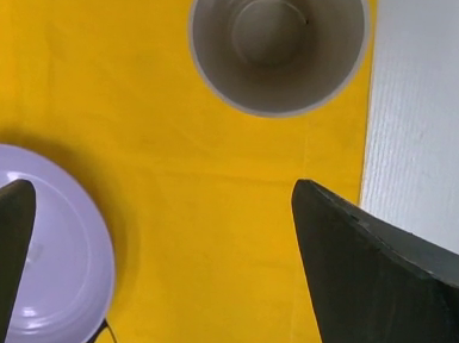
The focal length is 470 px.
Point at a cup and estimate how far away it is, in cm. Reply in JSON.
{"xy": [278, 16], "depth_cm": 34.7}
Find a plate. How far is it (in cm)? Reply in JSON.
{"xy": [69, 272], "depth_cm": 40.4}
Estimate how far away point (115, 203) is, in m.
0.392
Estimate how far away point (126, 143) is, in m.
0.383
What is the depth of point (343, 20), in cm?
25.8
